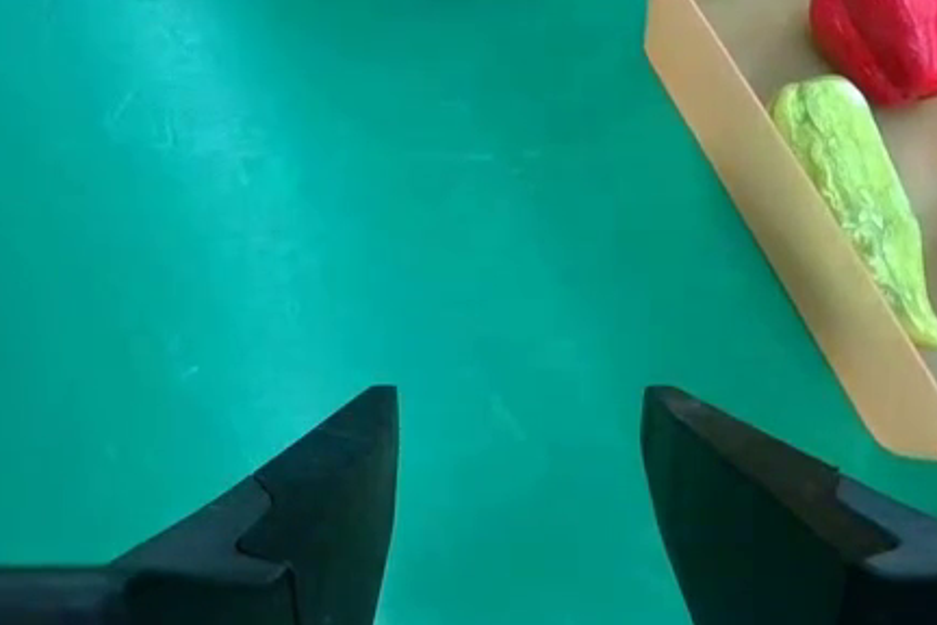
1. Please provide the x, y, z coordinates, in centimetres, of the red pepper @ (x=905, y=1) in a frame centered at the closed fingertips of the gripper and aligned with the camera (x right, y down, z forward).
[17.4, -14.7, 18.7]
